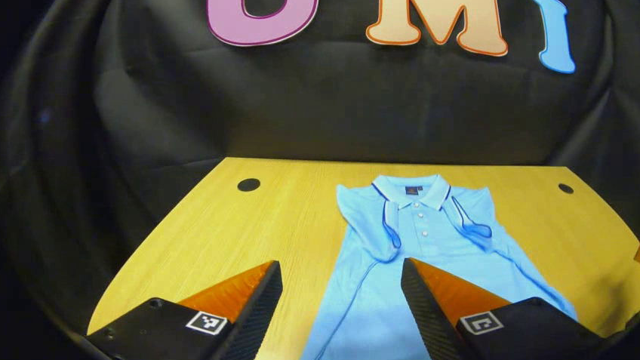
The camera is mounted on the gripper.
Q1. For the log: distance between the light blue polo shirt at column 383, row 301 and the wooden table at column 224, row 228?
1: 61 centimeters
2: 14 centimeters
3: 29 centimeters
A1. 3

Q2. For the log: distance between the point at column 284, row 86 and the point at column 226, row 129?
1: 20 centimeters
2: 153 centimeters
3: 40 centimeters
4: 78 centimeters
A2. 1

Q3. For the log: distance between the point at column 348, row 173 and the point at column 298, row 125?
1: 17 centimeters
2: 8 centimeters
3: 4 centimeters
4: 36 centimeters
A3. 1

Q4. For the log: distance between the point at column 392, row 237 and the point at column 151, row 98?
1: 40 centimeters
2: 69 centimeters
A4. 2

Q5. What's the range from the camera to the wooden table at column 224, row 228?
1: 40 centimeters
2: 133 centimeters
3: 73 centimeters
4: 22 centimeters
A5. 1

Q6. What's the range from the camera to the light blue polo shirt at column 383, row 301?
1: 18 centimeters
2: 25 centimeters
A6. 2

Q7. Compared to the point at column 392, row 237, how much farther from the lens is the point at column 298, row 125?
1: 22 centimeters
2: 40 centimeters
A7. 1

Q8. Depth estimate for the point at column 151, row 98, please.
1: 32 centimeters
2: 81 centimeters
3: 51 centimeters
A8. 3

